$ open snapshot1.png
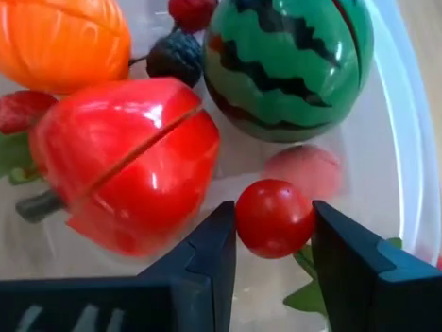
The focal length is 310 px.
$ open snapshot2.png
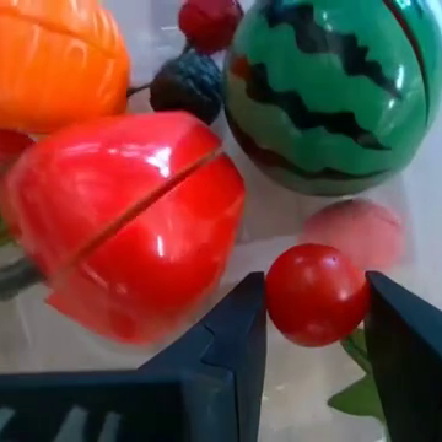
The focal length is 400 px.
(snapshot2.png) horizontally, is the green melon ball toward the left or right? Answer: Right.
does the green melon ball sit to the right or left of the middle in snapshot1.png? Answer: Right.
